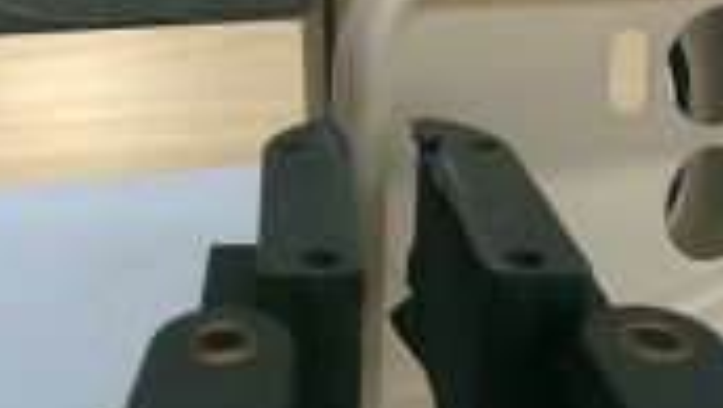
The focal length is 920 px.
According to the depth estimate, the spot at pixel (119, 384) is 22.5 cm from the camera.
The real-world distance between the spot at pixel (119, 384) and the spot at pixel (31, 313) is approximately 3.2 cm.
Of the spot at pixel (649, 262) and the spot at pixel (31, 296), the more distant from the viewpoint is the spot at pixel (31, 296).
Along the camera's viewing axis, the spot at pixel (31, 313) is 23.4 cm out.
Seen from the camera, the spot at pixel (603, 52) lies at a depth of 11.1 cm.
